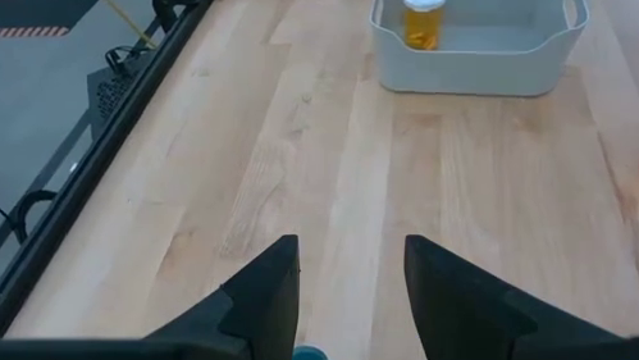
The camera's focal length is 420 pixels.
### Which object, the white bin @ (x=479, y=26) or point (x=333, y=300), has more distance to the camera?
The white bin @ (x=479, y=26).

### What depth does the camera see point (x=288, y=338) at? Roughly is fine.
Around 9 cm.

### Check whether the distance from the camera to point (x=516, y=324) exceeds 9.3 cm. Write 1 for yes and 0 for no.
0

